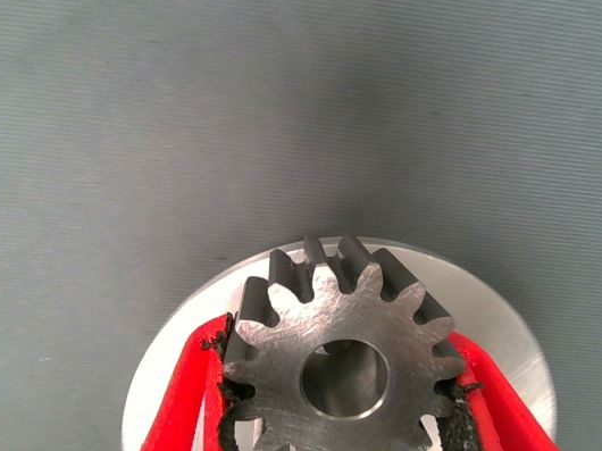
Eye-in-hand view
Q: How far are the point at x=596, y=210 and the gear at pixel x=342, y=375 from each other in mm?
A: From the point at x=596, y=210 to the gear at pixel x=342, y=375 it is 101 mm.
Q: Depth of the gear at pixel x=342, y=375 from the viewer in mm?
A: The estimated depth of the gear at pixel x=342, y=375 from the camera is 81 mm.
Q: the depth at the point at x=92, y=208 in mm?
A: From the lens, the point at x=92, y=208 is about 121 mm away.
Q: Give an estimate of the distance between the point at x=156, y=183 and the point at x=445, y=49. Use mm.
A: Taking depth into account, the point at x=156, y=183 and the point at x=445, y=49 are 86 mm apart.
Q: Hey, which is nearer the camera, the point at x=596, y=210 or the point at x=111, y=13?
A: Depth-wise, of the point at x=596, y=210 and the point at x=111, y=13, the nearer is the point at x=111, y=13.
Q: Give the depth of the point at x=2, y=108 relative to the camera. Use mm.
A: The depth of the point at x=2, y=108 is 113 mm.
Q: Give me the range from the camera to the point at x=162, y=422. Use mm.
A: The distance between the lens and the point at x=162, y=422 is 66 mm.
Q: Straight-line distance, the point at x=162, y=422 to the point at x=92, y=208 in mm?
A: The distance from the point at x=162, y=422 to the point at x=92, y=208 is 75 mm.
